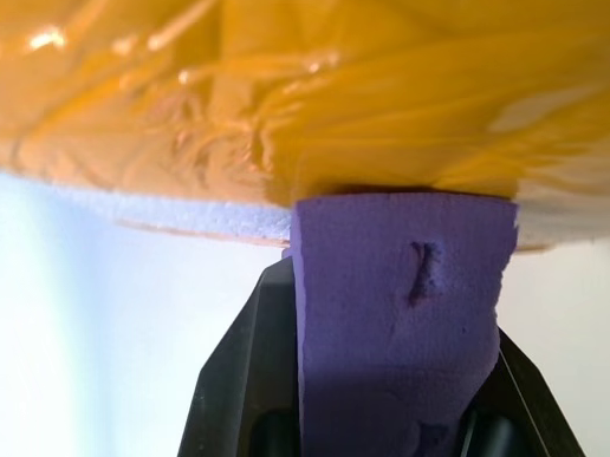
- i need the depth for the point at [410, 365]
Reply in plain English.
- It's 2.4 in away.
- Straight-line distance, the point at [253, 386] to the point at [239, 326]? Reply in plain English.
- Around 0.5 in, point to point.
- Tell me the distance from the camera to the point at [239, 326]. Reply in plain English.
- The depth is 2.8 in.
